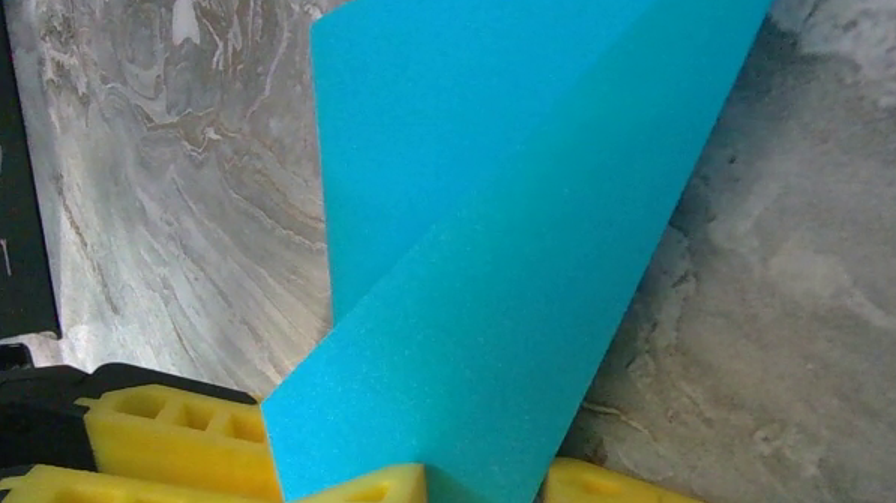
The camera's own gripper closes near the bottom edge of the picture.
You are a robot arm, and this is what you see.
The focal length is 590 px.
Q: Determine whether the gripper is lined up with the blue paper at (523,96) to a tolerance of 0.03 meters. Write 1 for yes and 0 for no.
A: 0
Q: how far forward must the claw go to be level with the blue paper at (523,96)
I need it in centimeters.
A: 1.4 centimeters in the pointing direction.
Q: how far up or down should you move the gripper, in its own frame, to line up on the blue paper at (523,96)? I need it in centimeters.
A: It's 5.8 centimeters up in the gripper's frame.
